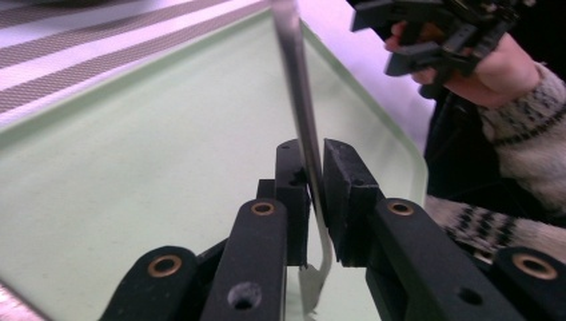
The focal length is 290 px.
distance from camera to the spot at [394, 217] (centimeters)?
about 6.9 cm
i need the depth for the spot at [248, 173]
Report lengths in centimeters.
about 21.2 cm
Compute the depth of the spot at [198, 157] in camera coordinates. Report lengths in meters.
about 0.194 m
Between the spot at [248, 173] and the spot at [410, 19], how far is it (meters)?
about 0.217 m
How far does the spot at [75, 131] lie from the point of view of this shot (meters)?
about 0.157 m
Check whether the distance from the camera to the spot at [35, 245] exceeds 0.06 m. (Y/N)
Y
